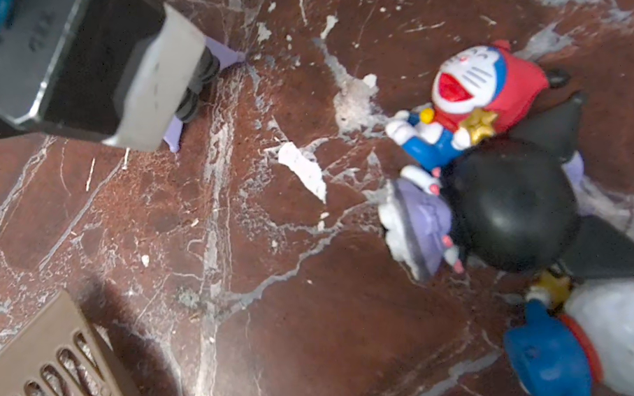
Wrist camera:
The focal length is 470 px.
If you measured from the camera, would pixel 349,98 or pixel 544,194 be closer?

pixel 544,194

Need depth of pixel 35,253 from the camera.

roughly 20.9cm

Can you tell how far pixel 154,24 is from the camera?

roughly 8.7cm

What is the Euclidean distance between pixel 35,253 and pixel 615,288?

roughly 22.0cm

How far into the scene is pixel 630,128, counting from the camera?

roughly 18.6cm

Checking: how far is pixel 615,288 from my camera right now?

roughly 15.6cm

